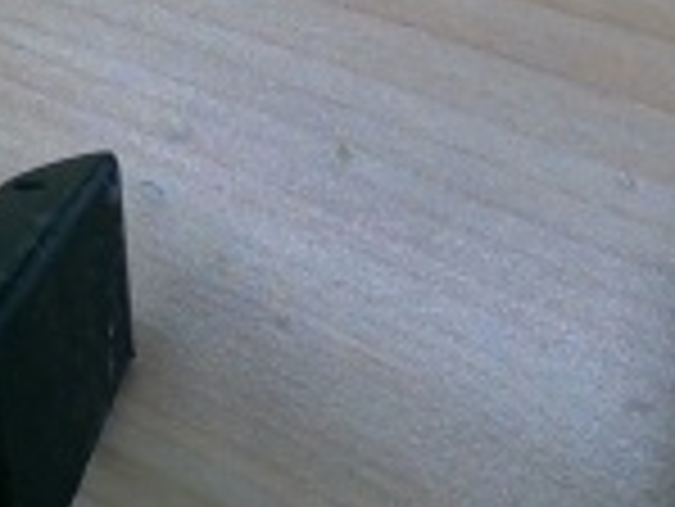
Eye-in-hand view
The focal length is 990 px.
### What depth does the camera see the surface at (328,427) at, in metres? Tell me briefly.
Seen from the camera, the surface at (328,427) lies at a depth of 0.102 m.

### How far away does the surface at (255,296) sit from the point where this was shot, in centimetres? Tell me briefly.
In camera coordinates, the surface at (255,296) has a depth of 10.8 cm.

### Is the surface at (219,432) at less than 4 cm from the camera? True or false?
false

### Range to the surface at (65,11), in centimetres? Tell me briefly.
The surface at (65,11) is at a depth of 12.5 cm.

